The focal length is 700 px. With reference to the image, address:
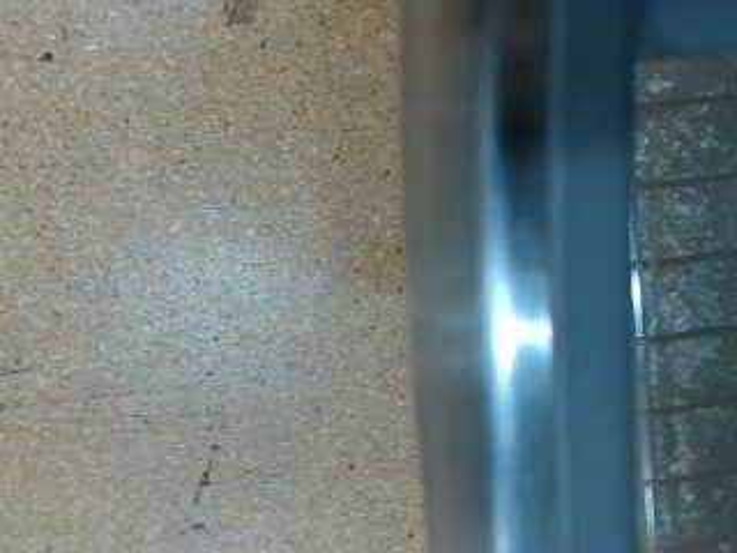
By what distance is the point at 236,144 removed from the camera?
27.7 cm

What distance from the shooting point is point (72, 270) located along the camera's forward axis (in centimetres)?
27.6

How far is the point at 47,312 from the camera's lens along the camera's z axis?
0.908 feet

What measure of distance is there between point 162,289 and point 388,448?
117mm

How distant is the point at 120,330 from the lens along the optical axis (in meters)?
0.282

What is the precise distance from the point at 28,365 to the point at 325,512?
0.446ft

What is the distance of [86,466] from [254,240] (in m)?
0.115

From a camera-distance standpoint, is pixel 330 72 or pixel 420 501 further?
pixel 420 501

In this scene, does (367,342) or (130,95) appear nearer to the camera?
(130,95)

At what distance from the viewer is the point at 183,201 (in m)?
0.278

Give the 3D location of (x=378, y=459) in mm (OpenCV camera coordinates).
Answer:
(0, 81, 306)

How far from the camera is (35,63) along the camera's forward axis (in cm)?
26.2

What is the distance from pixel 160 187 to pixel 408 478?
0.528 ft

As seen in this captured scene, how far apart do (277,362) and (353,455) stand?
0.053m

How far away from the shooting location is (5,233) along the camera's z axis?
0.270 m

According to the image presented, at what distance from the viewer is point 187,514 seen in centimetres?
29.8

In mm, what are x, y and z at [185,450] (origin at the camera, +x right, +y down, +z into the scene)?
(-80, 73, 293)

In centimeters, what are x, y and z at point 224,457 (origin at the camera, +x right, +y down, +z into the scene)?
(-6.5, 7.7, 29.6)

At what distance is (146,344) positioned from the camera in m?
0.284

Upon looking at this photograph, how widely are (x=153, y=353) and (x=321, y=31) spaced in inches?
5.68
